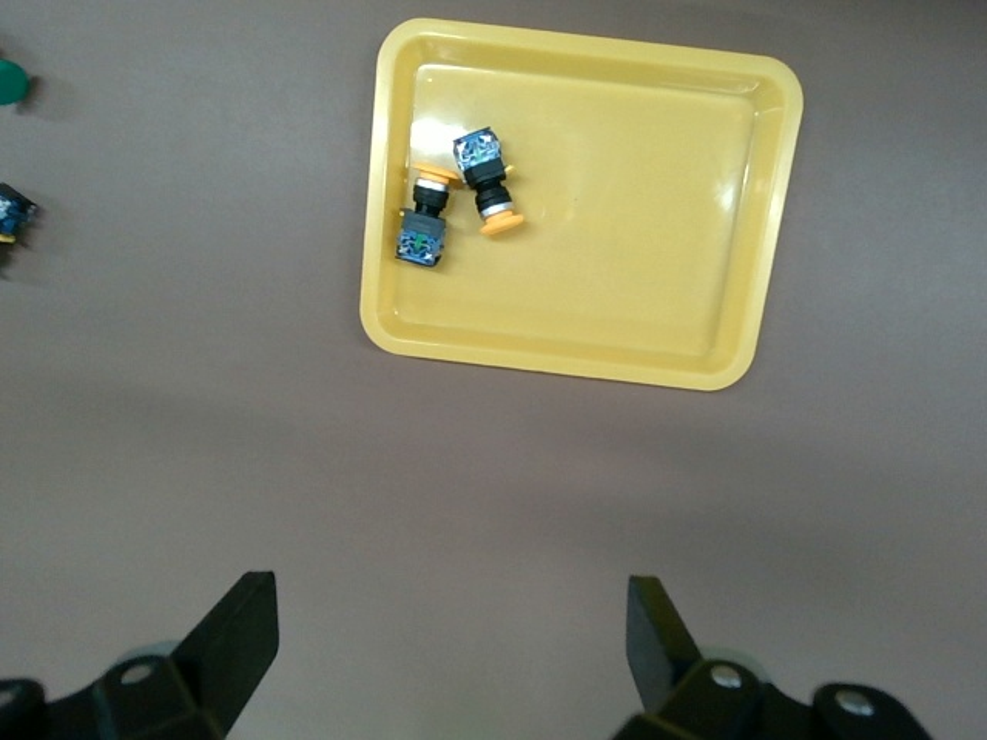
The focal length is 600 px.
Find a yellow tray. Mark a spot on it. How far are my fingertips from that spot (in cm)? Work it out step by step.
Where the fingertips would meet: pixel (458, 589), depth ≈ 16.4 cm
Yellow tray: pixel (650, 150), depth ≈ 49.7 cm
Ahead = object depth - fingertip depth = 49.7 - 16.4 = 33.3 cm
Right of the fingertips ≈ 13.8 cm
Down from the fingertips ≈ -24.6 cm
Total distance = √(ahead² + right² + down²) = √(33.3² + 13.8² + (-24.6)²) = 43.6 cm
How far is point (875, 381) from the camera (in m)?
0.526
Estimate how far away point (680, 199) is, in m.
0.504
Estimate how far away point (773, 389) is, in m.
0.531
